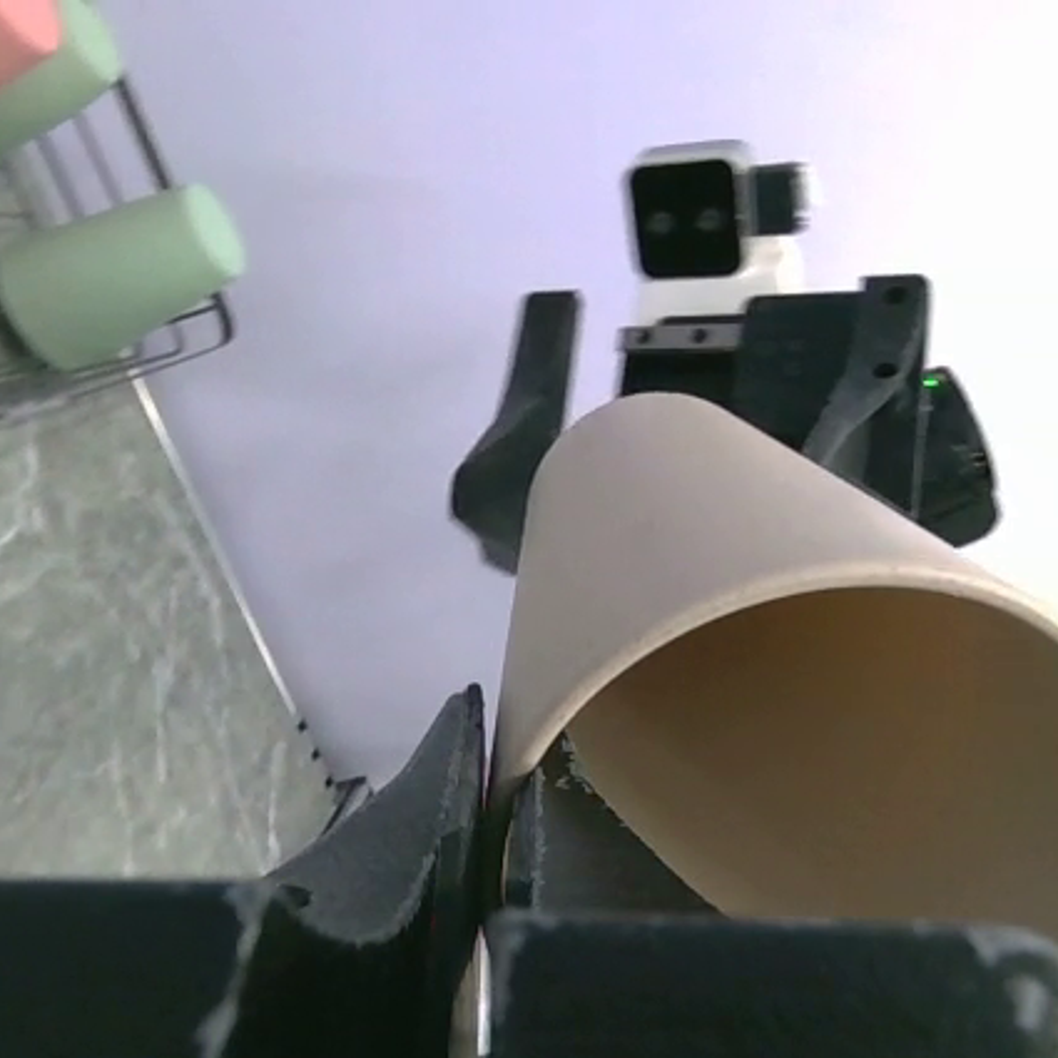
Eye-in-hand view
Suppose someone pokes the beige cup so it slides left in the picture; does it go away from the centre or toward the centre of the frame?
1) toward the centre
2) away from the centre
1) toward the centre
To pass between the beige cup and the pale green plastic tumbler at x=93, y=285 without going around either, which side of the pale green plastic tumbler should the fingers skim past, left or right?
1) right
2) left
1) right
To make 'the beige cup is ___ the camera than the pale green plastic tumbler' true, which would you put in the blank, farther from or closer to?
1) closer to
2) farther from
1) closer to
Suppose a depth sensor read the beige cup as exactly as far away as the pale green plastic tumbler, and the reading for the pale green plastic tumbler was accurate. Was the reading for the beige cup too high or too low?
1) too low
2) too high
2) too high
